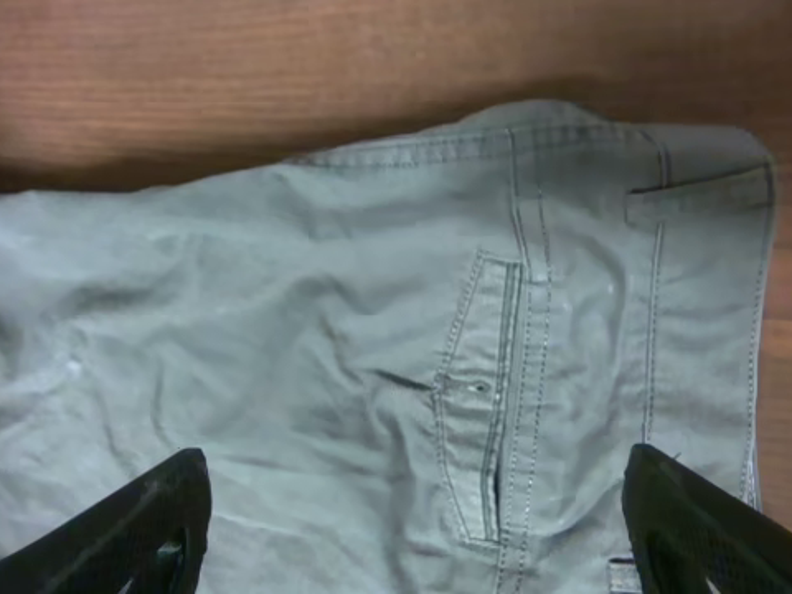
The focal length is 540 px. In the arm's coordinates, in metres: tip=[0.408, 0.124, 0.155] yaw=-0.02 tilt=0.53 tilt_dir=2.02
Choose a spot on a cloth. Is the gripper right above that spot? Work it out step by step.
Cloth: pixel (411, 315)
Where the gripper would land: (501, 382)
Error right in the picture ≈ -0.044 m
Error up in the picture ≈ 0.031 m
Picture right, in the arm's axes = (cos(yaw), sin(yaw)) = (cos(-0.02), sin(-0.02)) = (1.000, -0.020)
Picture up, in the arm's axes = (-sin(yaw), cos(yaw)) = (0.020, 1.000)
Move = error right · picture right + error up · picture up = -0.044 · (1.000, -0.020) + 0.031 · (0.020, 1.000) = (-0.043, 0.032) m
Goal = tip + move = (0.408, 0.124) + (-0.043, 0.032) = (0.365, 0.156) m
Distance to move = √((-0.043)² + 0.032²) = 0.054 m
Lined up (within 0.02 m)? 0.054 ≥ 0.02, so no
